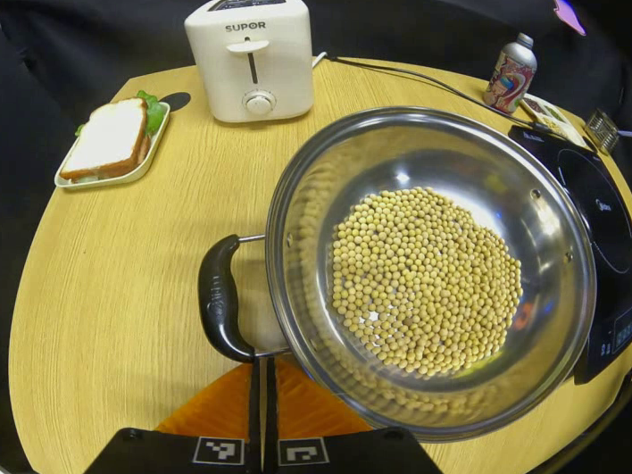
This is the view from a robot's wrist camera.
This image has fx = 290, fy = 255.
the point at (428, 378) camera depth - 17.3 cm
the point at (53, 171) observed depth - 38.2 cm
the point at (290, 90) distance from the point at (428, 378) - 31.6 cm
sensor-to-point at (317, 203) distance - 20.5 cm
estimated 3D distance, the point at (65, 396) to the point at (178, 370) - 12.6 cm
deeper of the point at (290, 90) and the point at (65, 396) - The point at (290, 90)
